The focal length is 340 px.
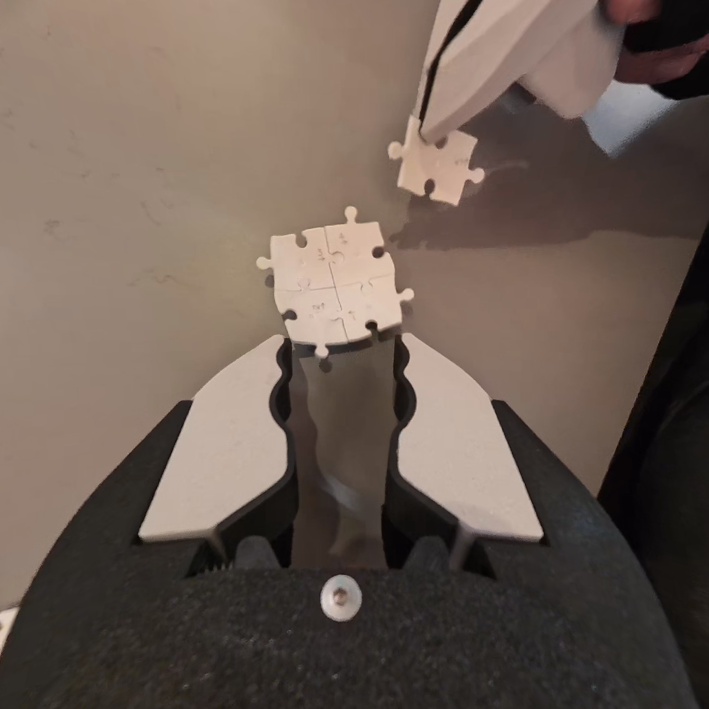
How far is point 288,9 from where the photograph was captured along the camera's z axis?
0.589 ft

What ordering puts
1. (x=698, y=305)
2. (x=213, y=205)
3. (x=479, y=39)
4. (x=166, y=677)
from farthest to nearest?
(x=698, y=305)
(x=213, y=205)
(x=479, y=39)
(x=166, y=677)

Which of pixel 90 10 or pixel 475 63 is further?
pixel 90 10

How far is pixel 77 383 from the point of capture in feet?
0.455

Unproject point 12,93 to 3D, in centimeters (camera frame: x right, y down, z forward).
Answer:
(-15.8, -11.9, 15.6)

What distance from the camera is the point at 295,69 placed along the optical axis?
17.5 cm

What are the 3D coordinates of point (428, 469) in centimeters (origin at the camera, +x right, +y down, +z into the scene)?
(1.6, 2.5, 7.3)

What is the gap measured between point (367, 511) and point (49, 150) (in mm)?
216

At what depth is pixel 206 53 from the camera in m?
0.170

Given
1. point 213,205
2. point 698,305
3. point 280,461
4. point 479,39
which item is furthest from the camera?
point 698,305

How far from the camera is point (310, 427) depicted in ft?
0.482

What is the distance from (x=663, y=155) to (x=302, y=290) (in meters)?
0.210

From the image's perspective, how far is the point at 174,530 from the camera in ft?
0.196

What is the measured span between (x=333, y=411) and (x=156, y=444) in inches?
3.20

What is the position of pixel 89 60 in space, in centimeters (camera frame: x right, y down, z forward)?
(-12.7, -14.0, 16.3)

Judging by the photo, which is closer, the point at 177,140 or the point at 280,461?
the point at 280,461

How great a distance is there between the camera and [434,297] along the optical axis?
0.536 ft

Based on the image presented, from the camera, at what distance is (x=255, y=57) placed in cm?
17.3

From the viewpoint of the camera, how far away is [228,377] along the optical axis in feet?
0.328

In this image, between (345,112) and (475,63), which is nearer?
(475,63)

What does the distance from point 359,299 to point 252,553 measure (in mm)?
111

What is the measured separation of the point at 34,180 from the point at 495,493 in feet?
0.716

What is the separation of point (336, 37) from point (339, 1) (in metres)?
0.022
